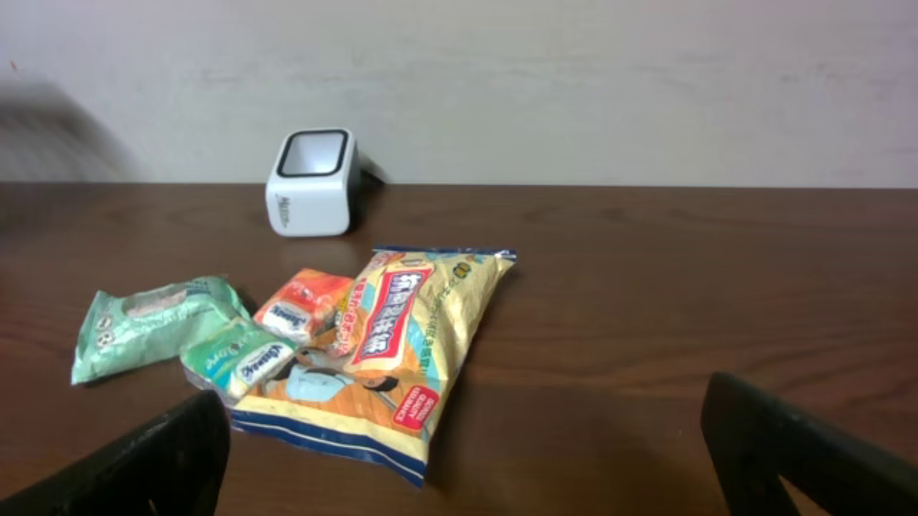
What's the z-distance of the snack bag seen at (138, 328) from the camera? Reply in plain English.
From the lens, the snack bag seen at (138, 328) is about 0.334 metres away.
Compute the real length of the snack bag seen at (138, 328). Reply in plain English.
The overall length of the snack bag seen at (138, 328) works out to 0.118 metres.
